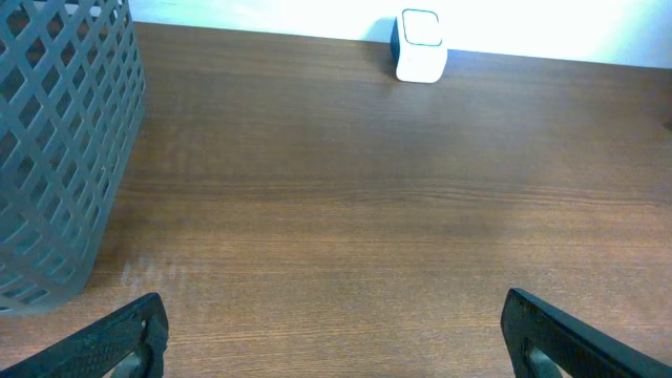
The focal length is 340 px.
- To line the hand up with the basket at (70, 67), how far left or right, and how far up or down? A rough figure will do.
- 0.22 m to the left, 0.04 m up
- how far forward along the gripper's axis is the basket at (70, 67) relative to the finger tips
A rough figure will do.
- 0.22 m
